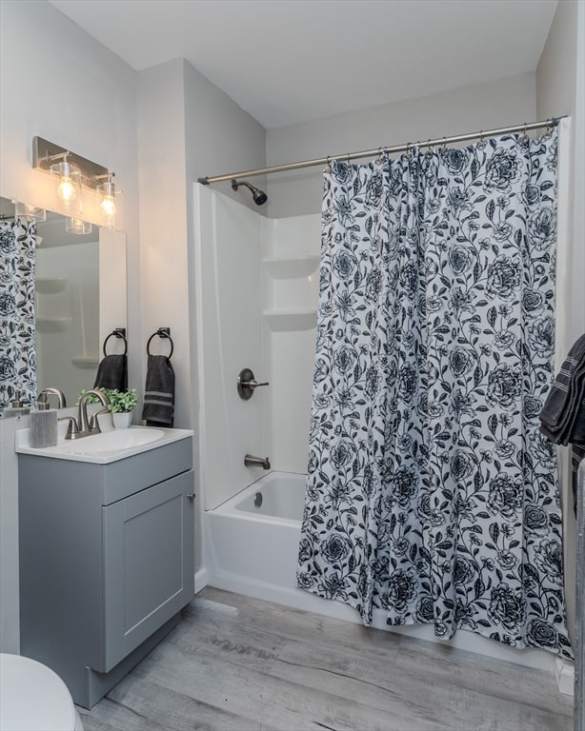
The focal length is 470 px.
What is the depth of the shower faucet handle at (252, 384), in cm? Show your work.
Edge pixels: (242, 400), (268, 381)
Physical span ≈ 18.6 cm
Apparent span = √((268 − 242)² + (400 − 381)²) = 32 px
Depth = focal length × physical span / apparent span = 470 × 18.6 / 32 = 273.2 cm
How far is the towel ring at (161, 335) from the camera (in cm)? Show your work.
Edge pixels: (168, 327), (168, 358)
Physical span ≈ 15.9 cm
Apparent span = 358 − 327 = 31 px
Depth = focal length × physical span / apparent span = 470 × 15.9 / 31 = 241.1 cm
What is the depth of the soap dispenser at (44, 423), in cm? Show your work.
Edge pixels: (42, 403), (42, 448)
Physical span ≈ 17.8 cm
Apparent span = 448 − 403 = 45 px
Depth = focal length × physical span / apparent span = 470 × 17.8 / 45 = 185.9 cm
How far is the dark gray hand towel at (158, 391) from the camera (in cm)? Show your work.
Edge pixels: (161, 355), (157, 426)
Physical span ≈ 34.5 cm
Apparent span = √((161 − 157)² + (426 − 355)²) = 71 px
Depth = focal length × physical span / apparent span = 470 × 34.5 / 71 = 228.4 cm
